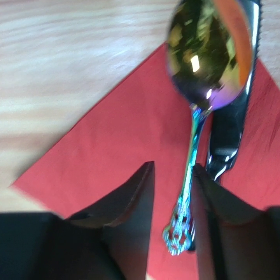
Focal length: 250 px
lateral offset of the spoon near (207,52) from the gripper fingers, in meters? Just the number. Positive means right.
0.016
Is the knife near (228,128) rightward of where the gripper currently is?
Yes.
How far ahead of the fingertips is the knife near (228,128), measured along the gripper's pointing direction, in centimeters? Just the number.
1.9
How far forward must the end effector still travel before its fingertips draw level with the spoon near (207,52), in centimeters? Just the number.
1.6
